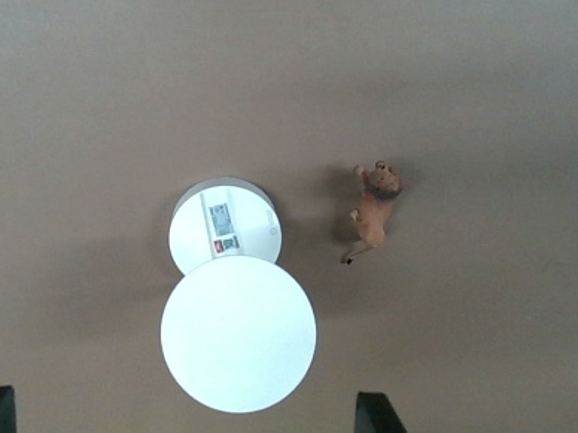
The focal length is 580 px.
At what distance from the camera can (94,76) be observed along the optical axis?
0.564 m

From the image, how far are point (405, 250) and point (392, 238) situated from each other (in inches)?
0.86

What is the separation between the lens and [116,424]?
691 mm

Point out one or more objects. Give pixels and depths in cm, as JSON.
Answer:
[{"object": "lion", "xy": [376, 207], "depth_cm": 58.7}]

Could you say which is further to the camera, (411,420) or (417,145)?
(411,420)

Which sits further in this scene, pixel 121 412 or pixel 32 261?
pixel 121 412

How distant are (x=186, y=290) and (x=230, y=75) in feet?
0.825

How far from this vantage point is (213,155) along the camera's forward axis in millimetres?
606

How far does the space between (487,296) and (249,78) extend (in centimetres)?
37.5

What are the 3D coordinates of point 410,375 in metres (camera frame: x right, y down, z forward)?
(0.144, 0.192, 0.720)

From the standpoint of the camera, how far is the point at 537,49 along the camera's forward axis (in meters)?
0.619

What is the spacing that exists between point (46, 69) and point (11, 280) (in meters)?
0.239

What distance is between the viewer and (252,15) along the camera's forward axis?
56.9 cm

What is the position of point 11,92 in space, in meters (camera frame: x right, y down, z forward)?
(-0.283, -0.126, 0.557)

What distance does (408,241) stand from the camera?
2.184 feet

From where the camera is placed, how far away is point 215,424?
70.8cm

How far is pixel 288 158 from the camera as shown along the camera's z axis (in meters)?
0.618
